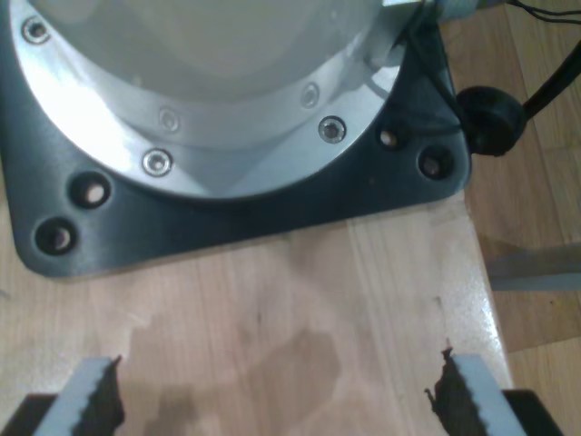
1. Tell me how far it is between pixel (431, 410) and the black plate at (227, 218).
3.6 inches
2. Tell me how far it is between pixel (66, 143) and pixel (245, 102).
3.5 inches
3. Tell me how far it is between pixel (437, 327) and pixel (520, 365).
34.2 inches
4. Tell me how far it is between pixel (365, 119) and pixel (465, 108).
1.7 inches
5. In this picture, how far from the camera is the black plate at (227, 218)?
6.3 inches
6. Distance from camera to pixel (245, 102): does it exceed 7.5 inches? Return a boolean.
false
